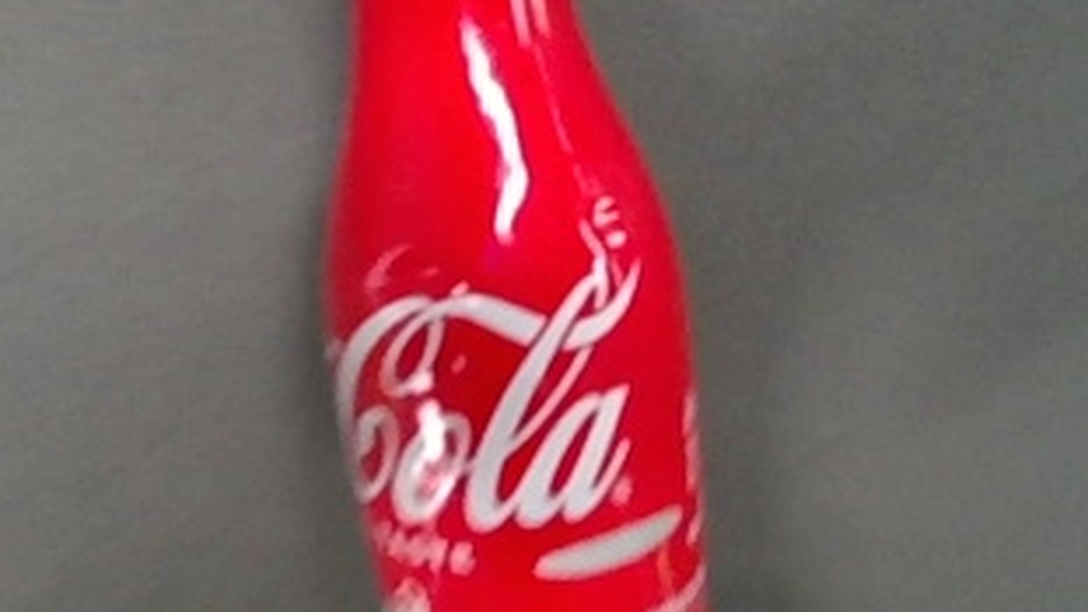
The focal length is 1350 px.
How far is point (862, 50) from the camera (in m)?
0.216
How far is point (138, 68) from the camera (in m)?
0.210
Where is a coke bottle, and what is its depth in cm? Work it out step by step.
Pixel: (516, 379)
Edge pixels: (332, 381), (691, 344)
Size in pixels = √((691 - 332)² + (381 - 344)²) = 361 px
Physical size ≈ 4.8 cm
Depth = focal length × physical size / size in pixels = 1350 × 4.8 / 361 = 18.0 cm
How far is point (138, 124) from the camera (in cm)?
21.2
